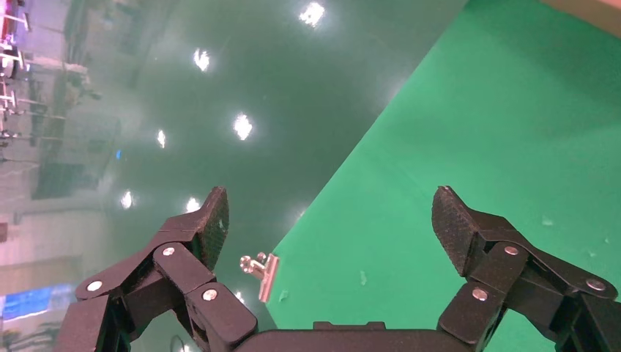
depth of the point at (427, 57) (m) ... 0.324
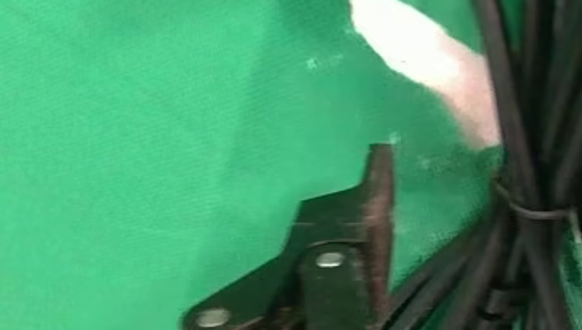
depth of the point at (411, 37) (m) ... 0.167
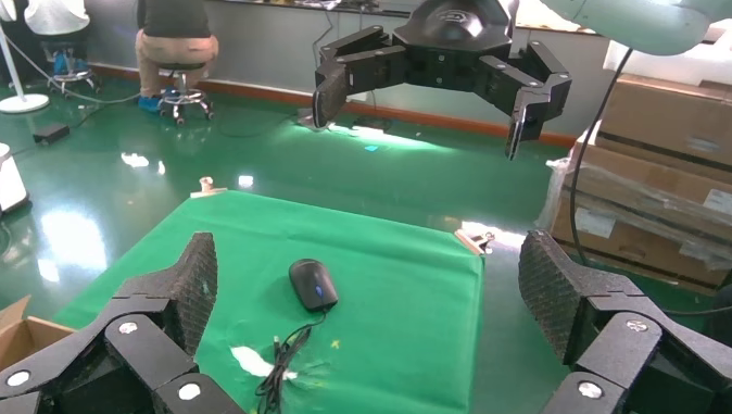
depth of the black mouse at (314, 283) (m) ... 0.695
